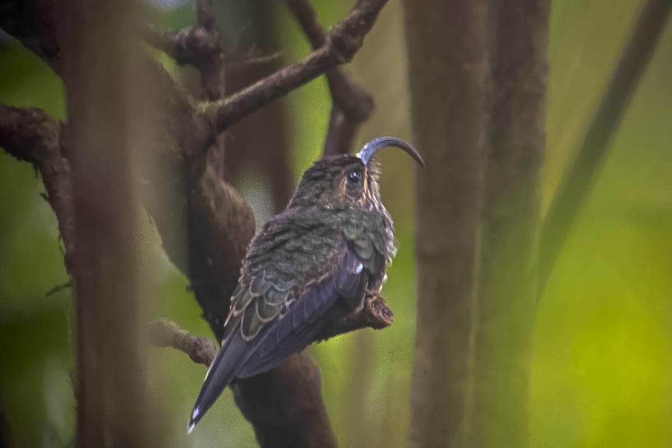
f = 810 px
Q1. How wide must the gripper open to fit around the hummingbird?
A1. 1.5 in.

